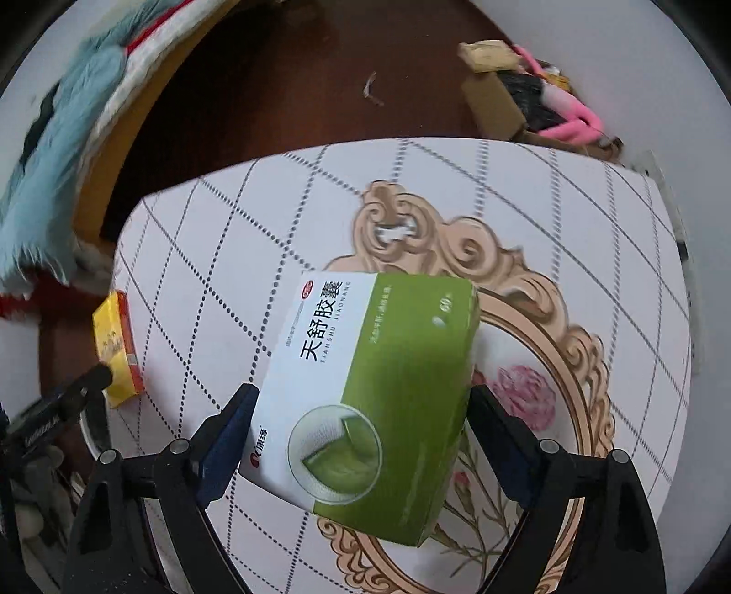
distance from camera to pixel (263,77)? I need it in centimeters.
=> Pixel (263,77) sits about 78.3 centimeters away.
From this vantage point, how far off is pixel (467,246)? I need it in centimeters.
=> About 15.7 centimeters.
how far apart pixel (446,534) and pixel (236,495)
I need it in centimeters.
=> 14.8 centimeters or so.
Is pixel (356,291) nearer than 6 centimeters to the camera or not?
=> no
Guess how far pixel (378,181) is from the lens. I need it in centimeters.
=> Roughly 17.1 centimeters from the viewpoint.
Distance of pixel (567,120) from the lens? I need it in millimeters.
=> Approximately 401 millimeters.
